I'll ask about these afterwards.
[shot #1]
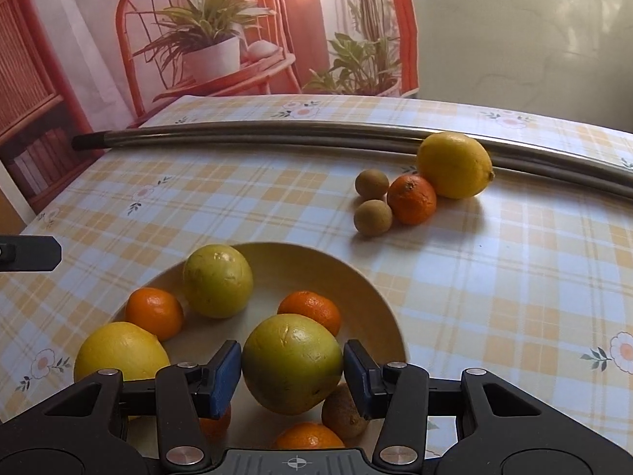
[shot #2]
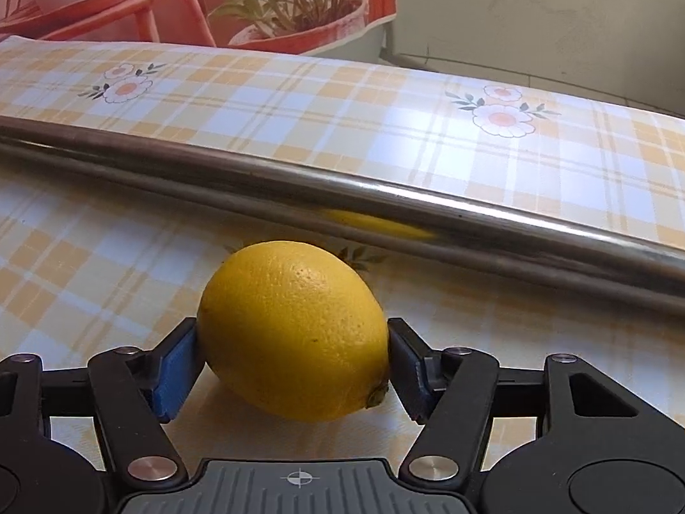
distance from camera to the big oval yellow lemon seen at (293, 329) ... 11.0 cm
